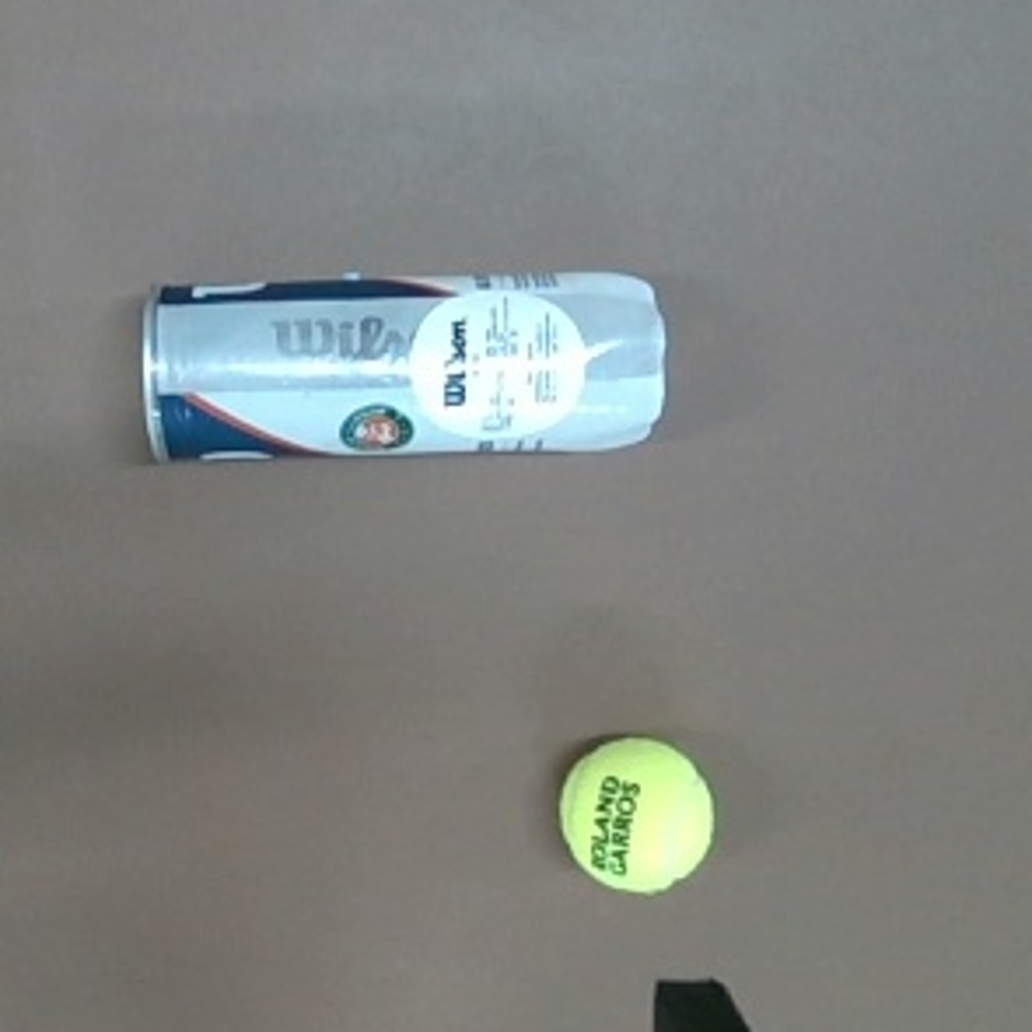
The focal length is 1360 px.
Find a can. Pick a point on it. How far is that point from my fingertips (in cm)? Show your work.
Where the fingertips would meet: pixel (258, 1005), depth ≈ 16.4 cm
Can: pixel (453, 365), depth ≈ 54.2 cm
Ahead = object depth - fingertip depth = 54.2 - 16.4 = 37.8 cm
Right of the fingertips ≈ 5.3 cm
Down from the fingertips ≈ -11.9 cm
Total distance = sqrt(ahead^2 + right^2 + down^2) = sqrt(37.8^2 + 5.3^2 + (-11.9)^2) = 40.0 cm
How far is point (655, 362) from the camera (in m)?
0.548
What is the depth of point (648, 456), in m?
0.622
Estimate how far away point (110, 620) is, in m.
0.636
